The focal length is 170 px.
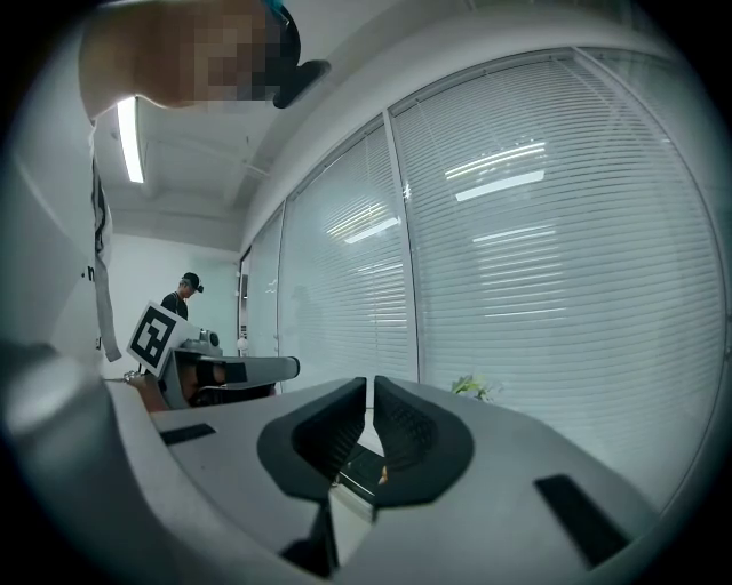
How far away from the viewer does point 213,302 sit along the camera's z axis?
2.136m

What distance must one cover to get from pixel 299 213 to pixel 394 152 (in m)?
0.782

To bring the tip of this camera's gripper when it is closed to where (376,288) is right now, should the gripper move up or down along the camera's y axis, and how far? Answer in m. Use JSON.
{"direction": "up", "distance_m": 0.059}

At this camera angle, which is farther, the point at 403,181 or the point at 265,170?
the point at 265,170

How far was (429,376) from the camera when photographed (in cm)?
45.3

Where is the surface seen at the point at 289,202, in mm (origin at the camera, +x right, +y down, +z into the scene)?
(-643, -714, 1252)

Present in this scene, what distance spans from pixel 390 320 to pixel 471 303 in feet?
0.837

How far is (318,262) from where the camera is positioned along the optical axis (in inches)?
34.28

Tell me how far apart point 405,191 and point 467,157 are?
23.2cm

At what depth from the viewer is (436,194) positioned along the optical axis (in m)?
0.478

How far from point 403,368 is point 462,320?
0.778ft

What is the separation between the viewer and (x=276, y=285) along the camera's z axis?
4.045 feet

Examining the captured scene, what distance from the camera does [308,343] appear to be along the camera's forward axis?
0.887m

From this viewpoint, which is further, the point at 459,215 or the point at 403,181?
the point at 403,181

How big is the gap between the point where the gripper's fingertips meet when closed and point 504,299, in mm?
411

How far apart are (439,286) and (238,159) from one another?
2.747 meters

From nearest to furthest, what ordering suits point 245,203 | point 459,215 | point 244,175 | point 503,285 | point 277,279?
point 503,285 < point 459,215 < point 277,279 < point 244,175 < point 245,203

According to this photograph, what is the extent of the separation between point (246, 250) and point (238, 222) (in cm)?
80.6

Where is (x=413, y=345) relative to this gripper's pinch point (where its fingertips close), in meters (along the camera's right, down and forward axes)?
(0.140, 0.113, 0.387)

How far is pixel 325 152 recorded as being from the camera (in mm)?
935

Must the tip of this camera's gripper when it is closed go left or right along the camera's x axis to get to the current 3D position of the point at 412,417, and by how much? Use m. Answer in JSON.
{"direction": "right", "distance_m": 0.026}

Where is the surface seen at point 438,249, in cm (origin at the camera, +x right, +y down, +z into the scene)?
(20.0, -11.6, 46.9)

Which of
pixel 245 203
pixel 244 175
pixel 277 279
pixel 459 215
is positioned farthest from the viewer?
pixel 245 203

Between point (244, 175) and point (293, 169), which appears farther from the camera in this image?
point (244, 175)

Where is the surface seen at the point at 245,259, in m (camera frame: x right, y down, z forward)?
(-1.895, -0.465, 2.306)

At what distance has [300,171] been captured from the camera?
3.819ft

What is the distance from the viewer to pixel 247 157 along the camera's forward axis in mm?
1591
